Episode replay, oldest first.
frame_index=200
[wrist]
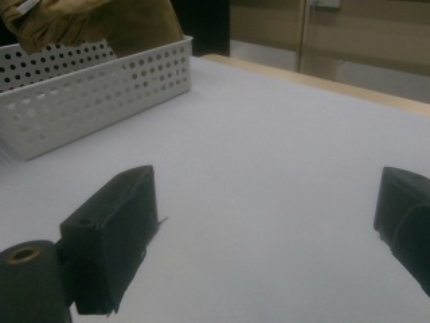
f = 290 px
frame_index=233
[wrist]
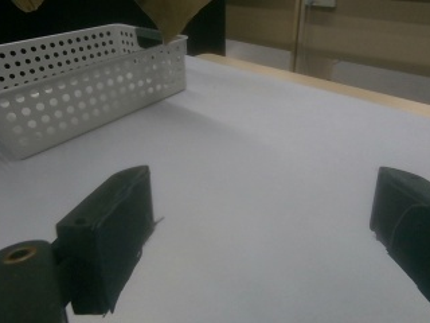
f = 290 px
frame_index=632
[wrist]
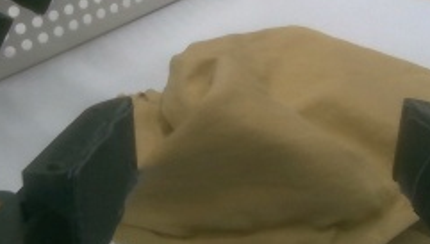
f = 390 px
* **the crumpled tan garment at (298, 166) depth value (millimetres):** 165
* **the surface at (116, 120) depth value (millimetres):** 86
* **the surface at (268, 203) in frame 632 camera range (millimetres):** 171
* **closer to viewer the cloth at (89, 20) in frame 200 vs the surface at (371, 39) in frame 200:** cloth at (89, 20) in frame 200
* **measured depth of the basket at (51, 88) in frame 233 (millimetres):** 340
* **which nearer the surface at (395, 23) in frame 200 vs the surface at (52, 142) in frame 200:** surface at (52, 142) in frame 200
